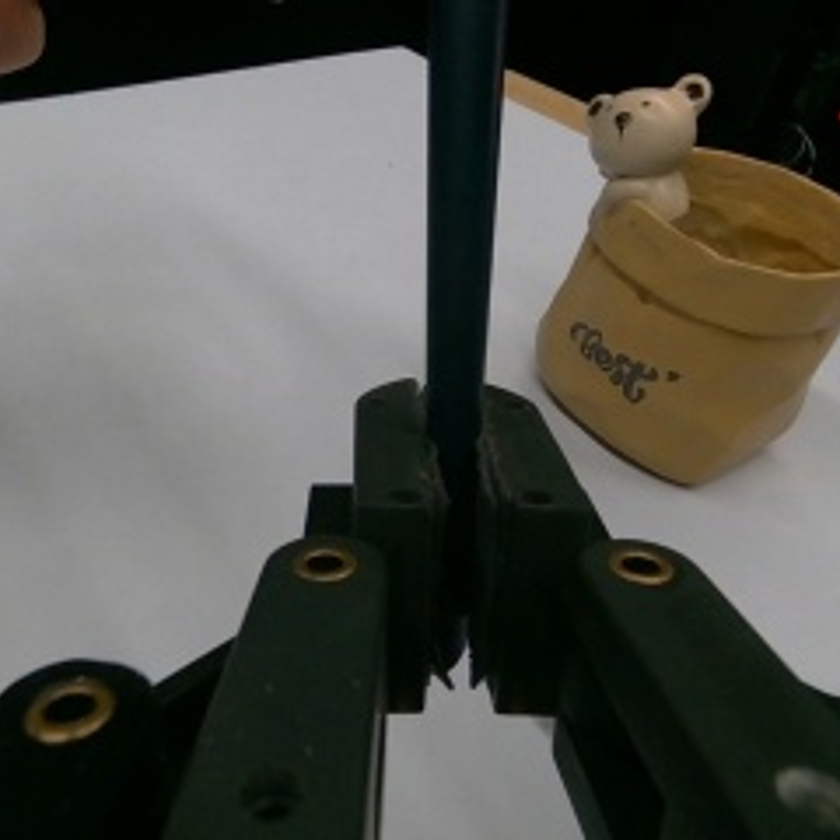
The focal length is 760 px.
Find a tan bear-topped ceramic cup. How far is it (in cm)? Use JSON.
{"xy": [705, 302], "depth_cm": 19.7}
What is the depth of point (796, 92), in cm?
162.5
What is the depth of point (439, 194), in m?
0.07
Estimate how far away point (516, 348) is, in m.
0.28
